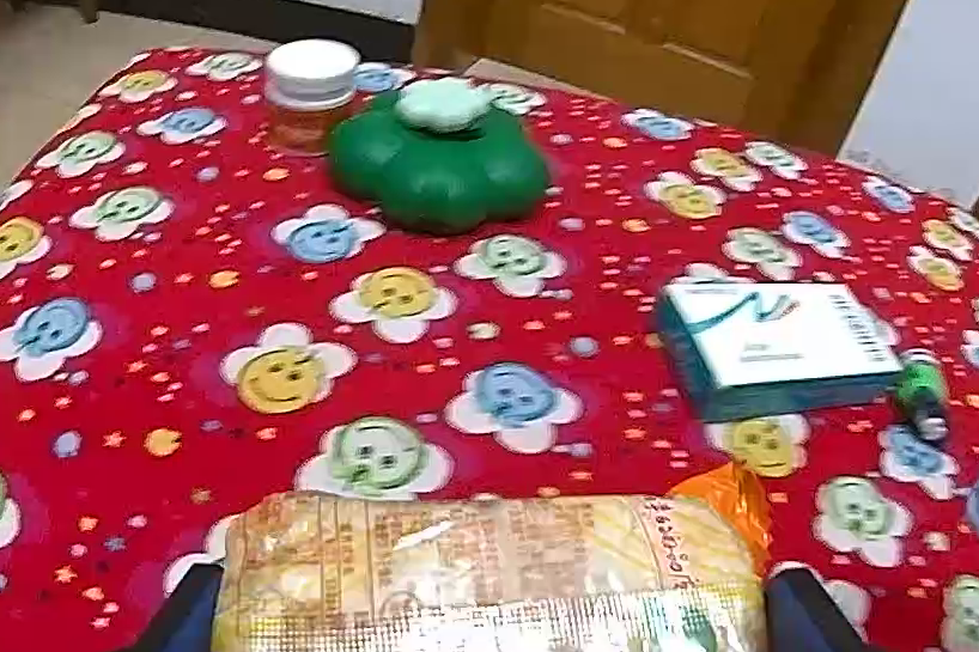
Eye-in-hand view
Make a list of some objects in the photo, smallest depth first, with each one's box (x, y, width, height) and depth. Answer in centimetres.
- blue and white box: [656, 280, 244, 144]; 24.3 cm
- small green black bottle: [892, 351, 57, 94]; 25.9 cm
- green plastic container: [328, 91, 223, 143]; 28.3 cm
- jar with white lid: [264, 38, 96, 116]; 29.0 cm

